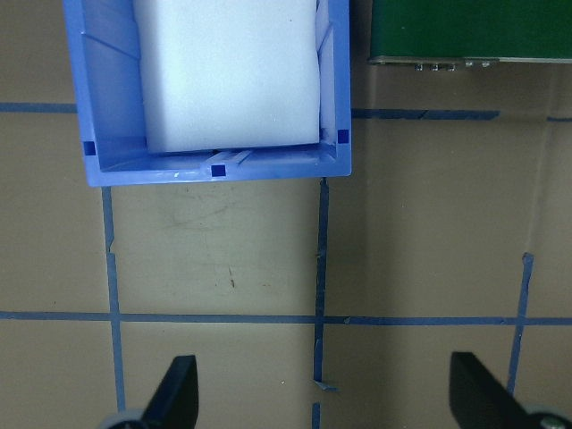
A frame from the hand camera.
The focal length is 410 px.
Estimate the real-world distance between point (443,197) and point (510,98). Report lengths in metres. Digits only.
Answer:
0.123
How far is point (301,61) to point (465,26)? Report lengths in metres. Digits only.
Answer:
0.146
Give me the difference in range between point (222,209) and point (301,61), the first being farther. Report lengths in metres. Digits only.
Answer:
0.066
